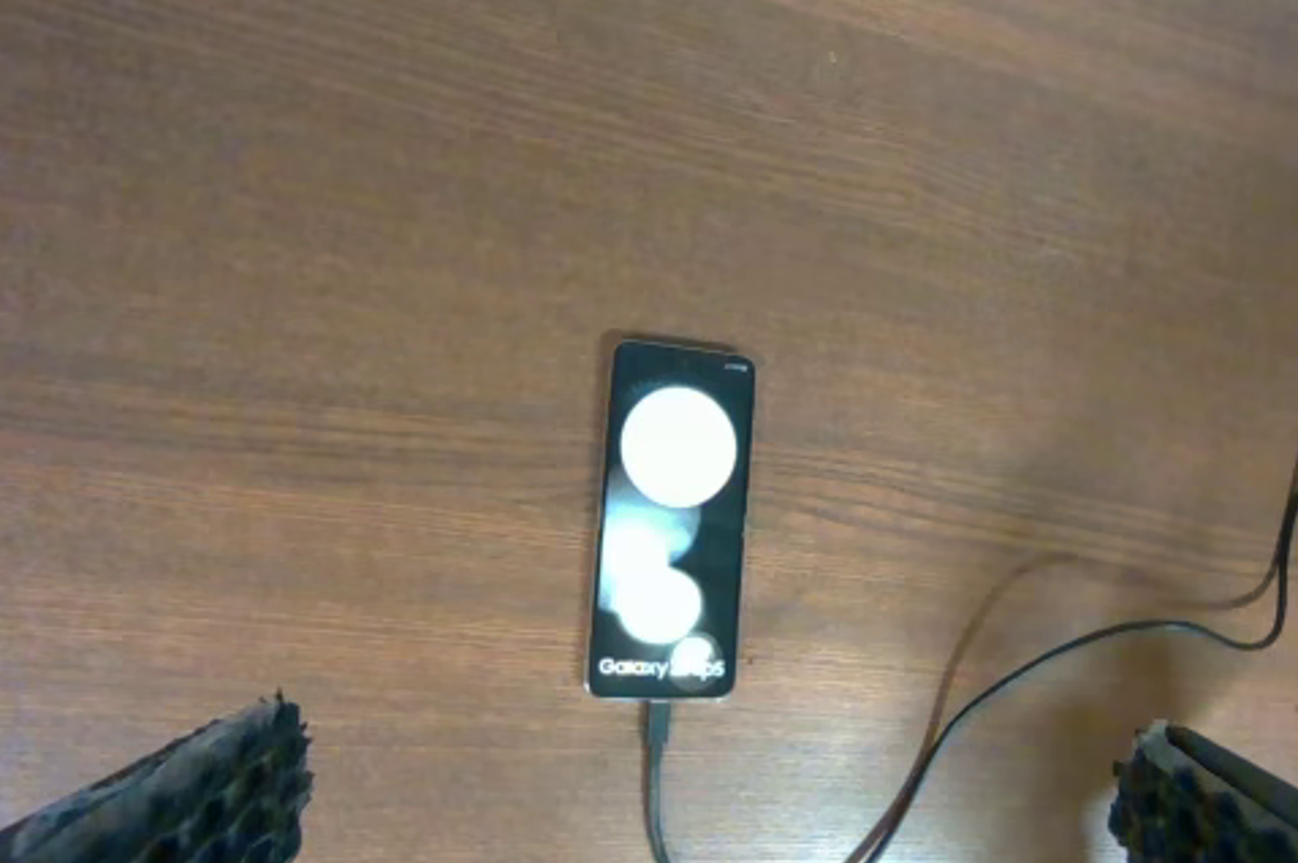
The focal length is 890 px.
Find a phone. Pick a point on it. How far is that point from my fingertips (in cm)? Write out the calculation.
Where the fingertips would meet: pixel (723, 766), depth ≈ 9.5 cm
Phone: pixel (680, 427), depth ≈ 41.9 cm
Forward = object depth − fingertip depth = 41.9 − 9.5 = 32.4 cm
Right of the fingertips ≈ -2.4 cm
Down from the fingertips ≈ -4.6 cm
Straight-line distance = √(forward² + right² + down²) = √(32.4² + (-2.4)² + (-4.6)²) = 32.8 cm
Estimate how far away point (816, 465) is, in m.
0.45
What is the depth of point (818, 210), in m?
0.46
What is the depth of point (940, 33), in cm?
49.1
